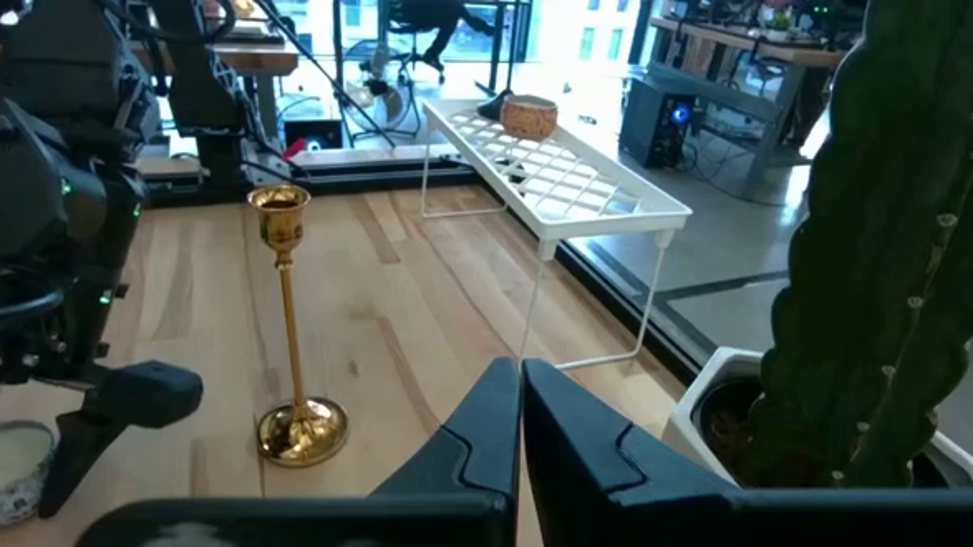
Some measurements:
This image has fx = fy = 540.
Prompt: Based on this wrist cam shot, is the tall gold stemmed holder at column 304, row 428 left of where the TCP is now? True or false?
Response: True.

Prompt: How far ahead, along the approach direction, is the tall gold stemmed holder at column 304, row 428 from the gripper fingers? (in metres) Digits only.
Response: 0.233

